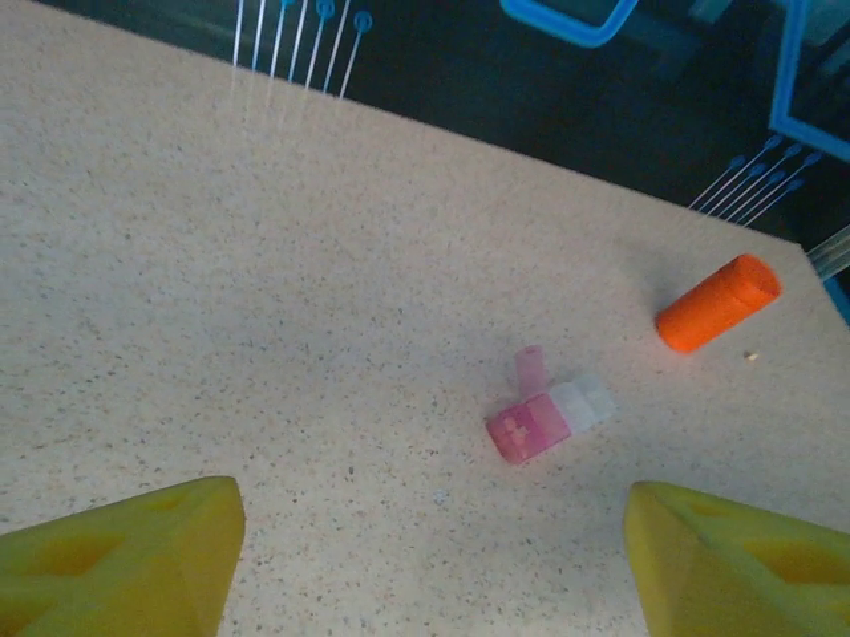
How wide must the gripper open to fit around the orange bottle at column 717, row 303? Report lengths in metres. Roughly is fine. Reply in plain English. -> In reality, the orange bottle at column 717, row 303 is 0.05 m wide.
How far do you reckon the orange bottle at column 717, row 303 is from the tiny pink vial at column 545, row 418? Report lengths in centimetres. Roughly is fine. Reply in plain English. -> The Euclidean distance from the orange bottle at column 717, row 303 to the tiny pink vial at column 545, row 418 measures 22 cm.
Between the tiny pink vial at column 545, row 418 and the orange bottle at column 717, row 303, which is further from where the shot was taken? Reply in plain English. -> When the orange bottle at column 717, row 303 and the tiny pink vial at column 545, row 418 are compared by camera distance, the farther is the orange bottle.
